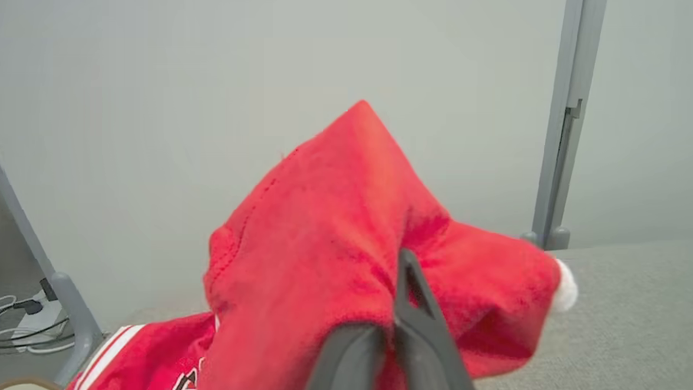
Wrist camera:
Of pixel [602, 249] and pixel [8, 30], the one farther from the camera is pixel [8, 30].
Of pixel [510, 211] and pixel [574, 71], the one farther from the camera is pixel [510, 211].
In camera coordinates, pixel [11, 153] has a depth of 27.7 inches.
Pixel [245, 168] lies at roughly 27.8 inches from the camera.
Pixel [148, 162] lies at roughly 27.8 inches from the camera.
